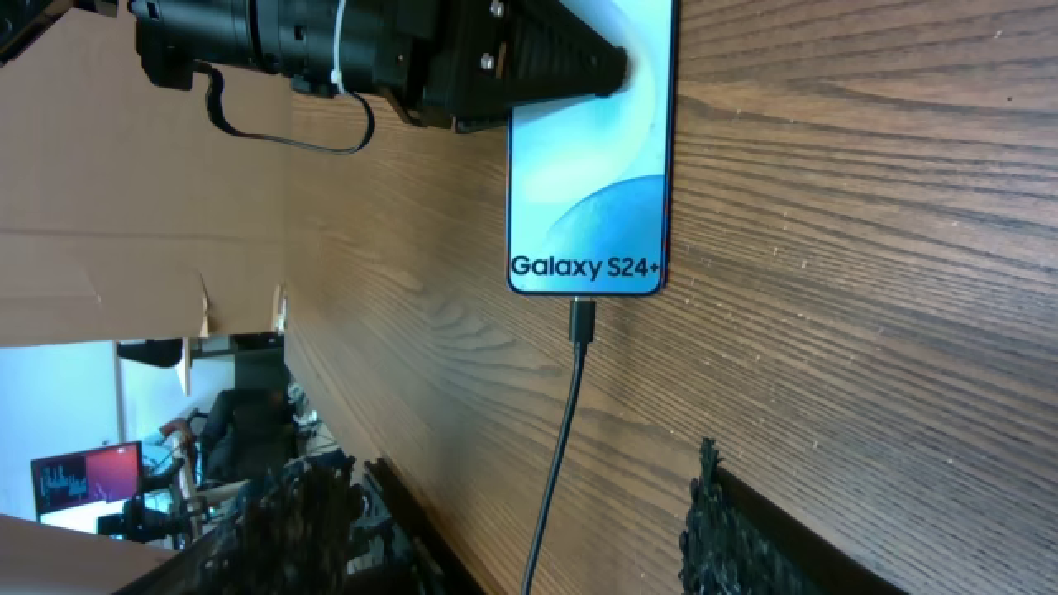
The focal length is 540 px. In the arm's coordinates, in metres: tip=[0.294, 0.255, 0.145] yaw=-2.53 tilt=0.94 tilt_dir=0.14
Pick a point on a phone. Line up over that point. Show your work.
Phone: pixel (589, 142)
Spot straight below the gripper: (861, 379)
Offset right in the picture ~ -0.112 m
Offset up in the picture ~ 0.100 m
Picture right, in the arm's axes = (cos(yaw), sin(yaw)) = (cos(-2.53), sin(-2.53)) = (-0.819, -0.574)
Picture up, in the arm's axes = (-sin(yaw), cos(yaw)) = (0.574, -0.819)
Move = offset right * picture right + offset up * picture up = -0.112 * (-0.819, -0.574) + 0.100 * (0.574, -0.819) = (0.149, -0.018) m
Goal = tip + move = (0.294, 0.255) + (0.149, -0.018) = (0.443, 0.237) m
Distance to move = sqrt(0.149**2 + (-0.018)**2) = 0.150 m
Lined up already (within 0.02 m)? 0.150 >= 0.02, so no
